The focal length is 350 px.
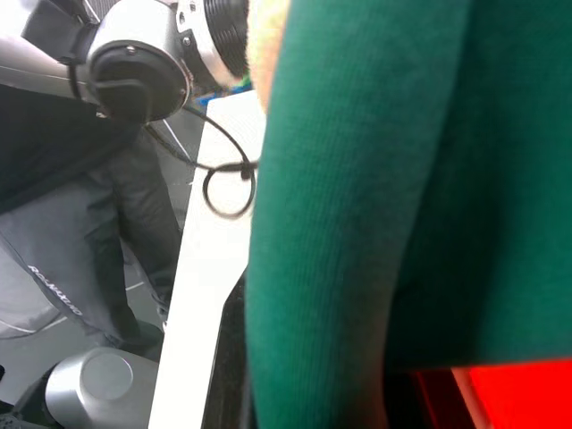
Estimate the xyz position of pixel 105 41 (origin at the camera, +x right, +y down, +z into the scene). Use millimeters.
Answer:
(-110, -108, 219)

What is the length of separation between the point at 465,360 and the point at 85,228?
0.70 metres

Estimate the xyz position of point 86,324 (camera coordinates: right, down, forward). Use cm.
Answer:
(-43.0, 24.4, 77.0)

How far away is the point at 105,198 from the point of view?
64.1cm

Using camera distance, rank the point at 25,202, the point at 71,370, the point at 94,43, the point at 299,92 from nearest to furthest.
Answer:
the point at 299,92
the point at 94,43
the point at 71,370
the point at 25,202

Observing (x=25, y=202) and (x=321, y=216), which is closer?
(x=321, y=216)

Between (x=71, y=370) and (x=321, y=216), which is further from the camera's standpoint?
(x=71, y=370)

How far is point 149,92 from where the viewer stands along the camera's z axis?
23.6cm

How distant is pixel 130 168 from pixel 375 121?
26.61 inches

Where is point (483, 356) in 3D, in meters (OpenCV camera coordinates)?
(0.037, 0.026, 0.064)

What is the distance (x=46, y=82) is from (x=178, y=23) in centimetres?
11.6

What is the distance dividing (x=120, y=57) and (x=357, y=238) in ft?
0.74

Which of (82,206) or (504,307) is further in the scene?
(82,206)

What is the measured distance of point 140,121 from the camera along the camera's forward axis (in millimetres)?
255

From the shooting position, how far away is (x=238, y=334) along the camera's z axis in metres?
0.07

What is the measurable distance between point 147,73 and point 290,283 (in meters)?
0.22

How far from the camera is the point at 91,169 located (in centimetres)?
58.9

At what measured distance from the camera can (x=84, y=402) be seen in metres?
0.34

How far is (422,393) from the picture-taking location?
0.06 meters

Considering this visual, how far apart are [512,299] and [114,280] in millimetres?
803

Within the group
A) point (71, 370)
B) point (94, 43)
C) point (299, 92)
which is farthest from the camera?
point (71, 370)

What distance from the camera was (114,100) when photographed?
24.0 centimetres

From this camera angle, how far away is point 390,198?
55 millimetres
